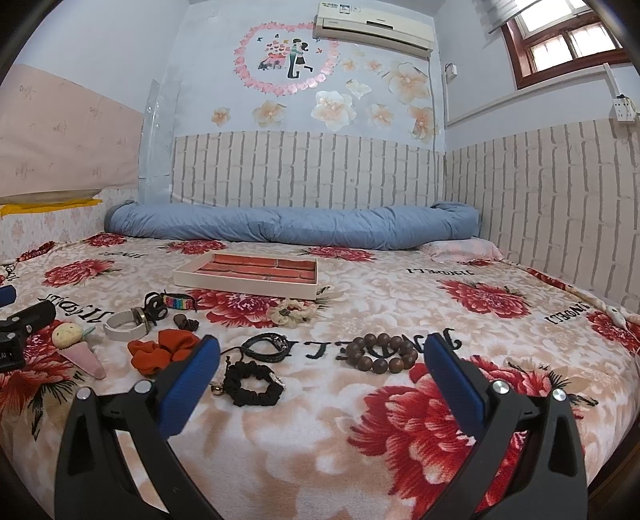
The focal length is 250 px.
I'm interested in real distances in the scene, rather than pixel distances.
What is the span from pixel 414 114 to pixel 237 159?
3.958 feet

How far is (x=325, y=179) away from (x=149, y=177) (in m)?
1.208

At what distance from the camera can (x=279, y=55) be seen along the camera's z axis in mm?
1207

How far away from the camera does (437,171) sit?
58.12 inches

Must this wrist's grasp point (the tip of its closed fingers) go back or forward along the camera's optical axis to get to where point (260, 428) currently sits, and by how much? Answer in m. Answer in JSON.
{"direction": "forward", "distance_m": 0.042}

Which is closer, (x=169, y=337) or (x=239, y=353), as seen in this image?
(x=169, y=337)

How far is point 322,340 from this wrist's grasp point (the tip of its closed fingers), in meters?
0.242

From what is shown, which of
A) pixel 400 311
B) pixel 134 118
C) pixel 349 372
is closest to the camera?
pixel 349 372

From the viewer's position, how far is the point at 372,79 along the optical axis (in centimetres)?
129.7

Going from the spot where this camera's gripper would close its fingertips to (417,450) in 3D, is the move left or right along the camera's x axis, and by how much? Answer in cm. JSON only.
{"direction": "right", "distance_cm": 7.8}

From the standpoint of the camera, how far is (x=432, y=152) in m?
1.443

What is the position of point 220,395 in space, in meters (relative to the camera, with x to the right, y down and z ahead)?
(-0.098, 0.130, 0.201)

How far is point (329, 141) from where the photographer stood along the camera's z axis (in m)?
1.392

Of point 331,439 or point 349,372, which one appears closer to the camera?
point 331,439

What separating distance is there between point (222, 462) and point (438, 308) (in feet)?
1.571

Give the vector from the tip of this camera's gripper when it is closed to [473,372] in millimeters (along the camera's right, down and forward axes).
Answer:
(57, 5, -55)

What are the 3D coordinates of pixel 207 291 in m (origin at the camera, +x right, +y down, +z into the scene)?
(-0.243, 0.060, 0.484)

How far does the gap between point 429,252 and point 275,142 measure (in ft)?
3.558

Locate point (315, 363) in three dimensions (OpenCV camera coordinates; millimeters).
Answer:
(-7, 128, 295)

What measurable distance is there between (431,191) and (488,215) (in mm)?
520

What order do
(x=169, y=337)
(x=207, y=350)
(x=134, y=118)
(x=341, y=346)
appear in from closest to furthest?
(x=207, y=350) → (x=169, y=337) → (x=341, y=346) → (x=134, y=118)

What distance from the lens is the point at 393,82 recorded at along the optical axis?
4.288 feet

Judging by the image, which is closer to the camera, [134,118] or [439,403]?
[439,403]

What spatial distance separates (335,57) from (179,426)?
1.868 metres

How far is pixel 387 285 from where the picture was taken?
59.7cm

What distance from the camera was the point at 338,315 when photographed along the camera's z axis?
1.467ft

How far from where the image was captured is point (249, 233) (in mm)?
1055
